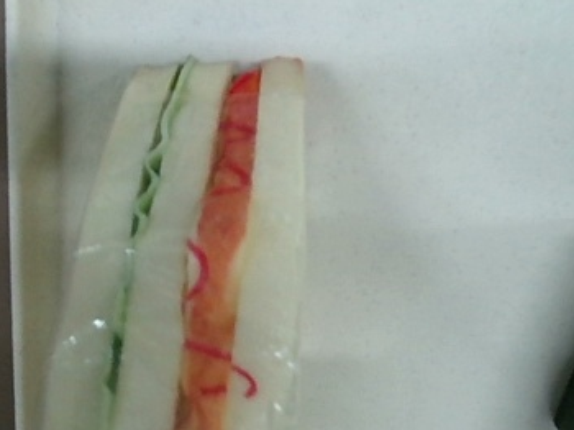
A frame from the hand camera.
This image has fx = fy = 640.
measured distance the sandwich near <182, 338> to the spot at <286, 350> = 19 mm
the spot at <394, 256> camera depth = 194 mm
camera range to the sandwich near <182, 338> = 116 mm
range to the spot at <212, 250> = 125 mm
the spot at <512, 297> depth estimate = 199 mm
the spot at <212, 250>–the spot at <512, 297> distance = 113 mm
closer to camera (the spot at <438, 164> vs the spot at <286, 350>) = The spot at <286, 350>
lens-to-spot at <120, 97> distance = 178 mm
